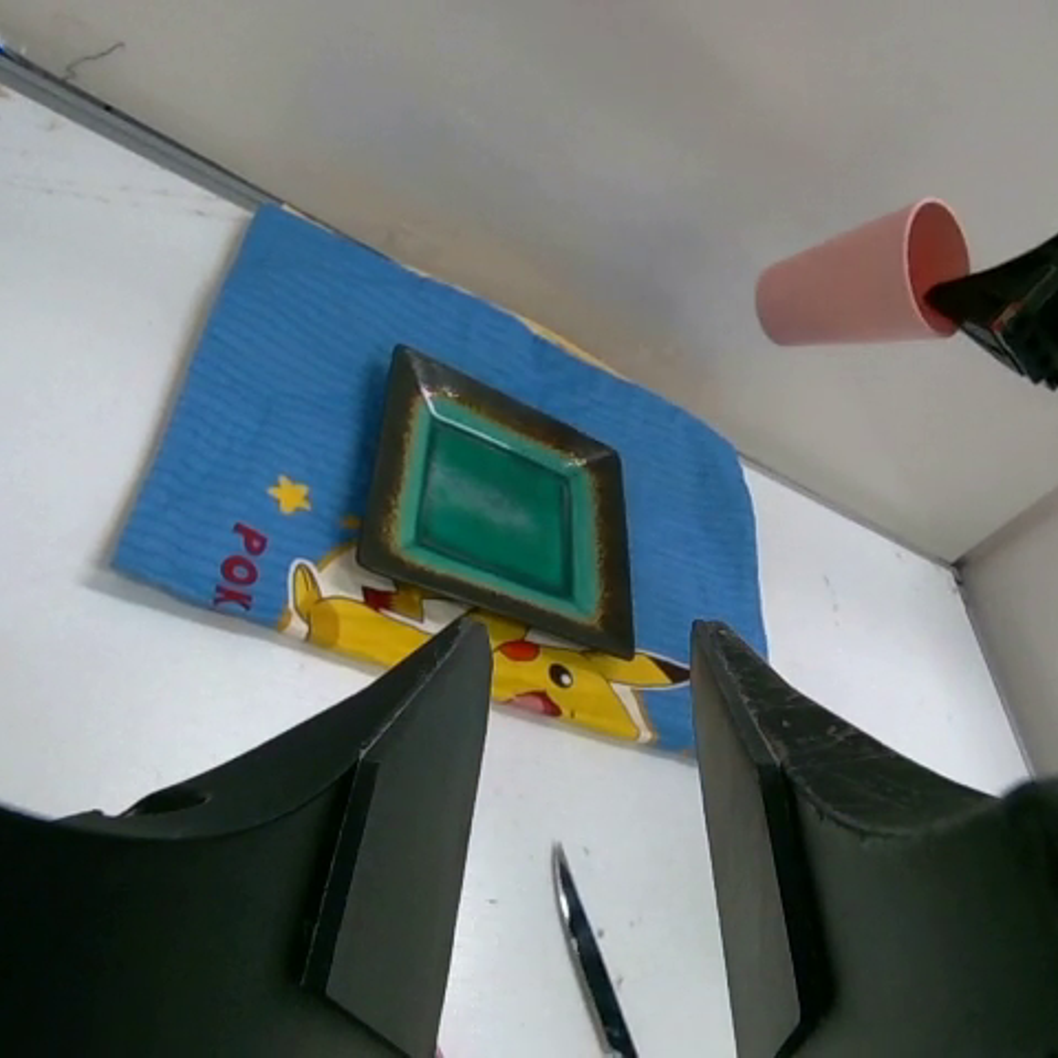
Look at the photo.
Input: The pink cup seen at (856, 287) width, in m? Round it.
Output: Somewhere near 0.07 metres.
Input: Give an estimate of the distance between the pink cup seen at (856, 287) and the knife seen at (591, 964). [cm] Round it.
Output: approx 43 centimetres
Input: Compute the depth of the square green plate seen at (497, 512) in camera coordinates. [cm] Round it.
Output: Its depth is about 62 centimetres.
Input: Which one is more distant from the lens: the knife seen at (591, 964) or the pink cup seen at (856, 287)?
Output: It's the pink cup.
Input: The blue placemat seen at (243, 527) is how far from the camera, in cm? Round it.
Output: Estimated at 49 centimetres.
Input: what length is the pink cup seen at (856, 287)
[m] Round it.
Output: Roughly 0.14 metres at its longest.
